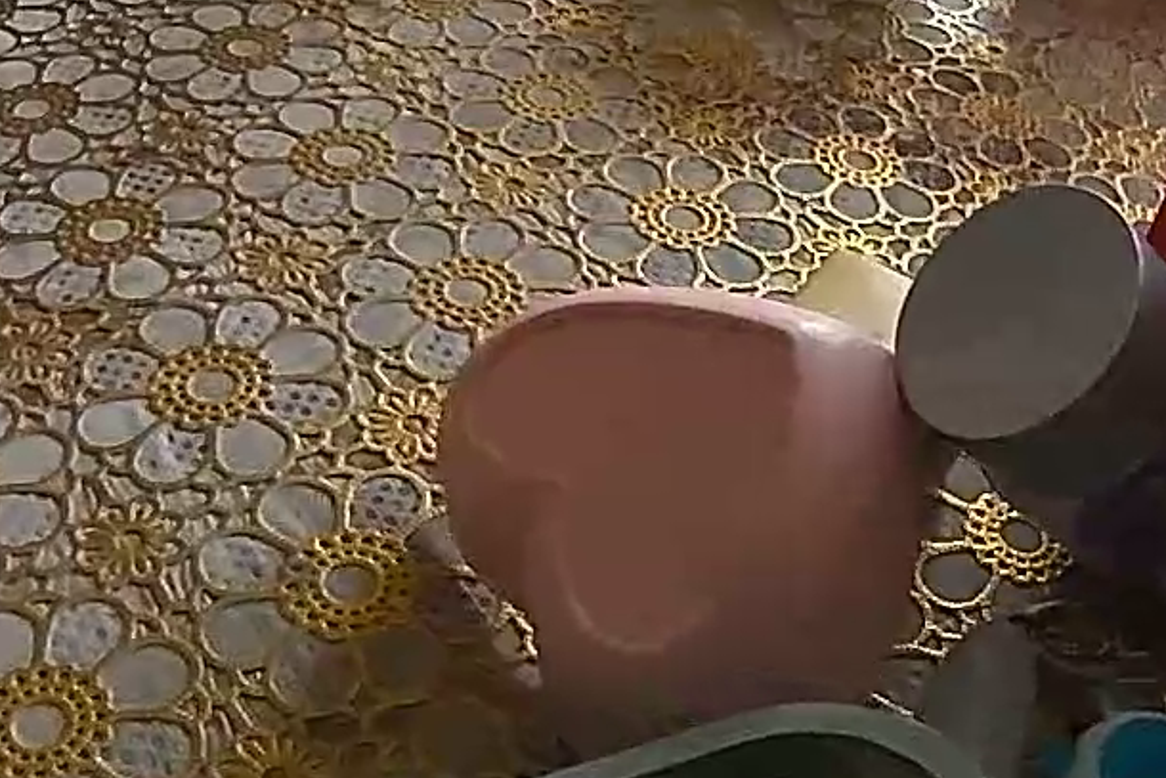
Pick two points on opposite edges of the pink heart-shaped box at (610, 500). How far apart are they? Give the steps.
Real size ≈ 6.2 cm
Edge pixels: (441, 487), (925, 525)
Apparent size = √((925 − 441)² + (525 − 487)²) = 485 px
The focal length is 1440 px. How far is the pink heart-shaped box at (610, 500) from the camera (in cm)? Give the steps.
Distance from the camera = focal length × real size / apparent size = 1440 × 6.2 / 485 = 18.4 cm
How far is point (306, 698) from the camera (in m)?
0.183
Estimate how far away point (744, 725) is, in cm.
14.4
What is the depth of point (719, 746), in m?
0.143
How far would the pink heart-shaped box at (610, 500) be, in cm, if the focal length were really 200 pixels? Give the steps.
Distance from the camera = focal length × real size / apparent size = 200 × 6.2 / 485 = 2.6 cm
